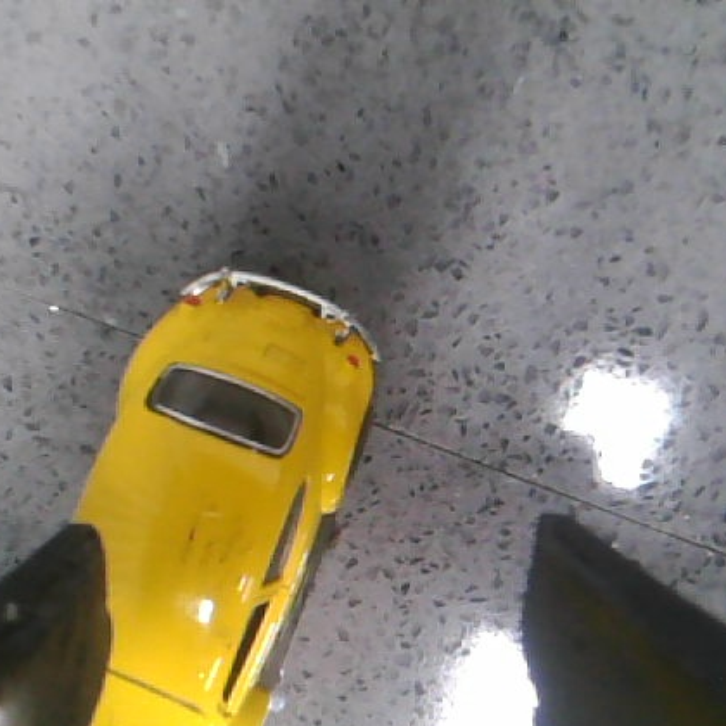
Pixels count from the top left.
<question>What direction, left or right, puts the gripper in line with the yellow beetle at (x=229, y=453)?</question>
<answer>left</answer>
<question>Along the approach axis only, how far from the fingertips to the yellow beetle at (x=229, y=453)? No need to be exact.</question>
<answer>roughly 1 inch</answer>
